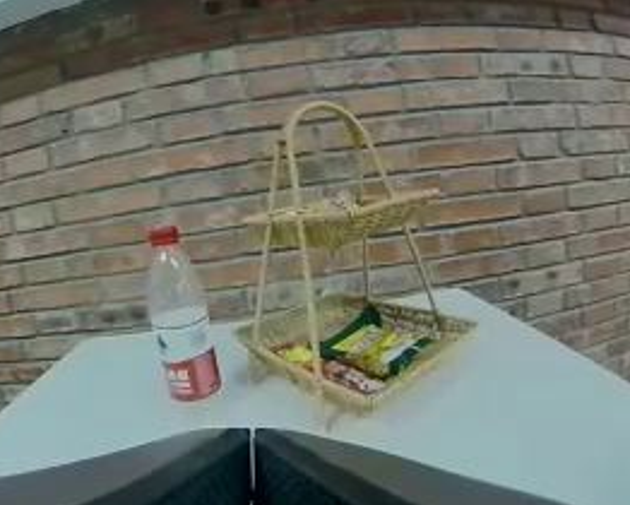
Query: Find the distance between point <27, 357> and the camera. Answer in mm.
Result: 661 mm.
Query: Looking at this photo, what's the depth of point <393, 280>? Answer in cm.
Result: 74 cm from the camera.
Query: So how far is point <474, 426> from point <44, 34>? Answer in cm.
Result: I'd say 98 cm.
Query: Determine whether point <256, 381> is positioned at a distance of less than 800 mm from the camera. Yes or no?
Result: Yes.
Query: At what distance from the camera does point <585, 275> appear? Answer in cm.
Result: Roughly 80 cm.
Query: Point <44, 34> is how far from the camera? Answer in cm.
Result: It's roughly 56 cm from the lens.
